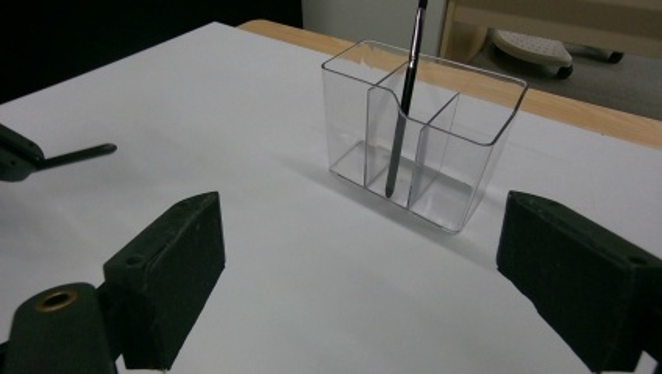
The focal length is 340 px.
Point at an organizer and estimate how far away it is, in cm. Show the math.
Location: (467, 97)
Opposite edges: (377, 194), (432, 58)
Apparent size = sqrt((432 - 377)^2 + (194 - 58)^2) = 147 px
True size ≈ 11.2 cm
Depth = focal length * true size / apparent size = 340 * 11.2 / 147 = 25.9 cm
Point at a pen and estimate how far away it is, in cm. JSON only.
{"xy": [409, 77], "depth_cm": 25.0}
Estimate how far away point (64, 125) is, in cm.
38.7
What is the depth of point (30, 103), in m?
0.424
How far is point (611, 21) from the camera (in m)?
1.068
